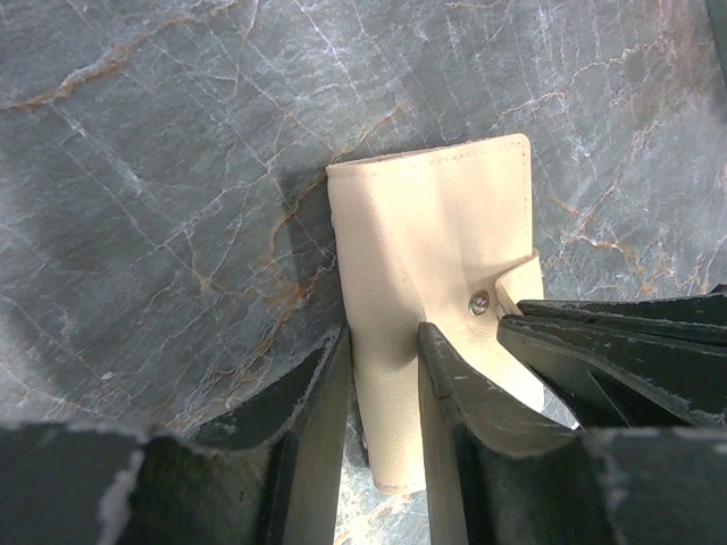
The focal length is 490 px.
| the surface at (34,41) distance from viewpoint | 102 mm |
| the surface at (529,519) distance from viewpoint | 44 mm |
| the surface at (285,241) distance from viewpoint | 139 mm |
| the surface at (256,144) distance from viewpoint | 130 mm |
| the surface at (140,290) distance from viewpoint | 120 mm |
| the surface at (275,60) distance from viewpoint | 129 mm |
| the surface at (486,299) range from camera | 162 mm |
